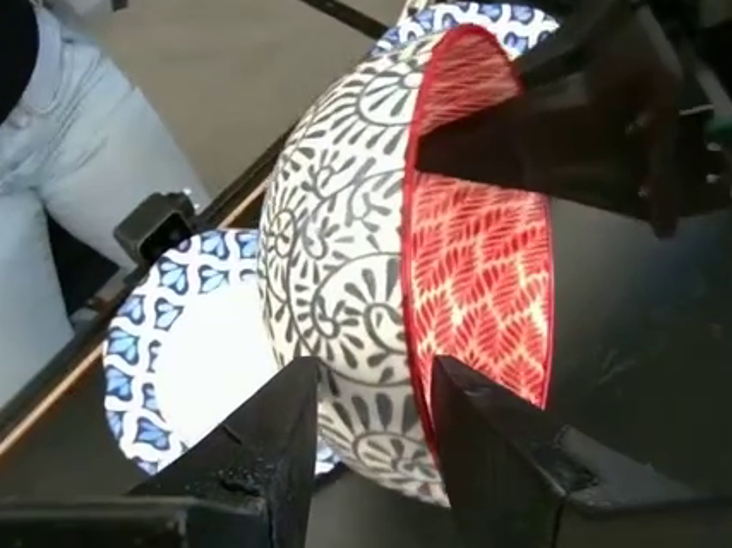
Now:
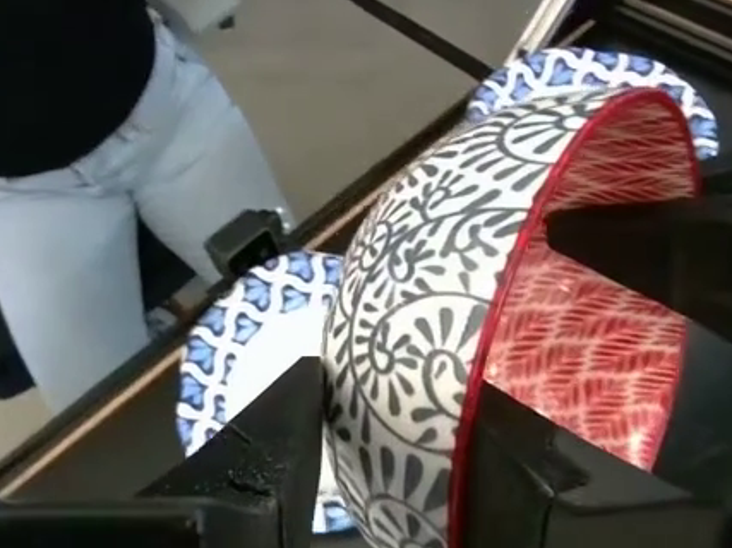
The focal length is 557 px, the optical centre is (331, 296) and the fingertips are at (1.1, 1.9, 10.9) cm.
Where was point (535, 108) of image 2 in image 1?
[376, 72]
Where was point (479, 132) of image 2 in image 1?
[337, 106]
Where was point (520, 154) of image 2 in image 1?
[380, 120]
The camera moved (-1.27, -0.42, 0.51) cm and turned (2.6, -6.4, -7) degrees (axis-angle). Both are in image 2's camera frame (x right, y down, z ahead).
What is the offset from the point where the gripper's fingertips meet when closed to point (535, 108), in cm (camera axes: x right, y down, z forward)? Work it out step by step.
Same point in image 1: (376, 72)
Lens distortion: small
Corrected for the turn = (376, 72) rotated by (-2.6, 6.4, 7) degrees = (464, 108)
Parallax in x = 464 - 535 = -71 px
Pixels from centre = 464 - 331 = 133 px
Depth = (focal length * move right - pixels from centre * move ahead) / parallax = (557 * (-1.27) - 133 * 0.51) / (-71) = (-707.39 - 67.83) / (-71) = -775.22 / (-71) = 10.9 cm
Right of the camera = (x - centre x) * depth / focal length = (535 - 331) * 10.9 / 557 = 4.0 cm
Down from the camera = (y - centre y) * depth / focal length = (108 - 296) * 10.9 / 557 = -3.7 cm
Offset = (right, down, depth) - fingertips = (4.0, -3.7, 10.9) - (1.1, 1.9, 10.9) = (2.9, -5.6, 0.0) cm
Between the fingers? no
